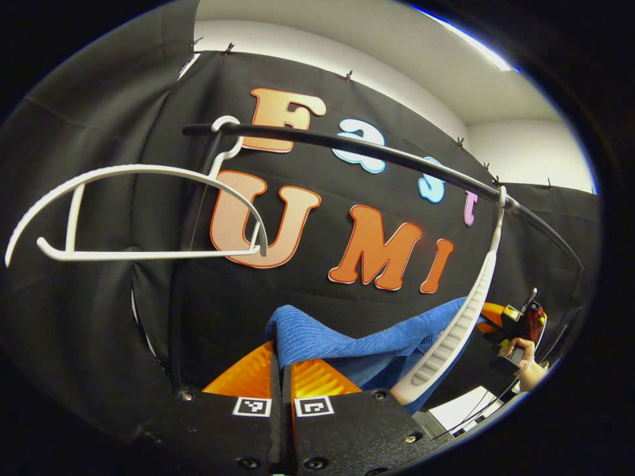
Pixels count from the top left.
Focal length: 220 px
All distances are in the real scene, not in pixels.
[request] How far is pixel (413, 275) from pixel (299, 398)? Reply in plain English.
[reply] It's about 34.1 in.
[request] Is pixel (131, 268) nearer the camera than pixel (413, 275), or is it the reverse? Reply in plain English.
[reply] The closer one is pixel (131, 268).
[request] depth from camera for pixel (144, 271)
Reply in plain English.
[reply] About 18.7 in.
[request] Which is farther away in this picture, pixel (299, 398) or pixel (292, 340)? Reply in plain English.
[reply] Pixel (292, 340) is further away.
[request] If I'm looking through this camera, how far away is pixel (440, 270)? Reply in plain English.
[reply] It's roughly 35.1 in from the lens.
